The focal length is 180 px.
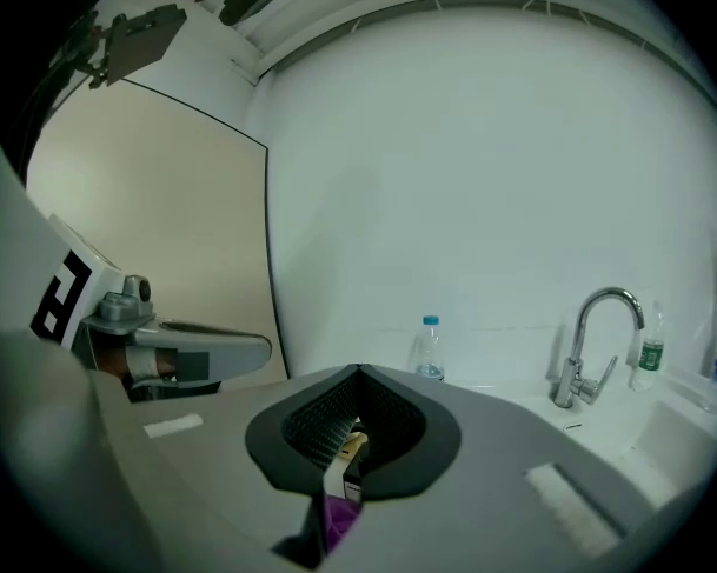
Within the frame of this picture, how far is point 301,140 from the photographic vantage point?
0.62 meters

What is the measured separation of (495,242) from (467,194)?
13.7 cm

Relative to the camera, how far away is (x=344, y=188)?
519mm

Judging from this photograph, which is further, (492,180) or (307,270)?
(307,270)

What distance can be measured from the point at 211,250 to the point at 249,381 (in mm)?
432

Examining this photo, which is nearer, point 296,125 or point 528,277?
point 528,277

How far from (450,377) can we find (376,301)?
0.27m

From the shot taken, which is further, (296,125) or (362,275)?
(296,125)

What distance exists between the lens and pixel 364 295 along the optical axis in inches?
19.31

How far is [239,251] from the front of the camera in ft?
1.82

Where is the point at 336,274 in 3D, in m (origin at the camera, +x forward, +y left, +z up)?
(0.530, 0.067, 0.035)

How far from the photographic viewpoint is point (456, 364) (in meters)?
0.38

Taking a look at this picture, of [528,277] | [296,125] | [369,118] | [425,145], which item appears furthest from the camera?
[296,125]

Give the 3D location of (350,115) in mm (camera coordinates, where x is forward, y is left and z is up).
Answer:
(513, 37, 645)

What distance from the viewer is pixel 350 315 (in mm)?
510

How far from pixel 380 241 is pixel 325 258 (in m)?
0.18

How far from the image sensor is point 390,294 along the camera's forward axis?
45.8 cm

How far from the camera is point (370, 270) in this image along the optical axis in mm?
483

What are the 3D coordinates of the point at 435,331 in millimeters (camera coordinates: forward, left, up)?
(339, -155, -92)

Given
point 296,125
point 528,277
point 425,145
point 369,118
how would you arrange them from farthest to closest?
point 296,125
point 369,118
point 425,145
point 528,277

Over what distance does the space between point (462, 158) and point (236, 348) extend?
58.4cm

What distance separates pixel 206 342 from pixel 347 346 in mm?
447

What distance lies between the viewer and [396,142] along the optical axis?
44.2 cm
